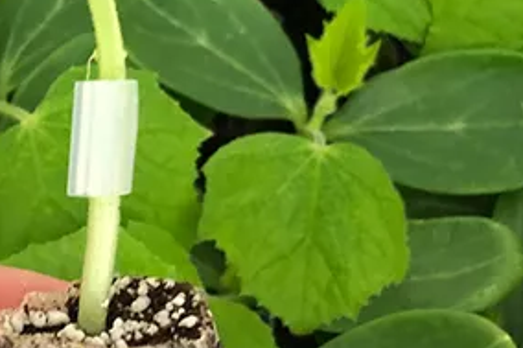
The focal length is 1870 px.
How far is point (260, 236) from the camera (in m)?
0.33
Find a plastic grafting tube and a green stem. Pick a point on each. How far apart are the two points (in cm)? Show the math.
Plastic grafting tube: at (104, 139), depth: about 22.6 cm
Green stem: at (102, 205), depth: about 22.8 cm
Gap across the image: about 0.8 cm
Depth gap = 22.8 - 22.6 = 0.2 cm
Distance = sqrt(gap across the image^2 + depth gap^2) = sqrt(0.8^2 + 0.2^2) = 0.8 cm
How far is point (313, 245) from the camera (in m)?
0.33
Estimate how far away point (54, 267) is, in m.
0.31
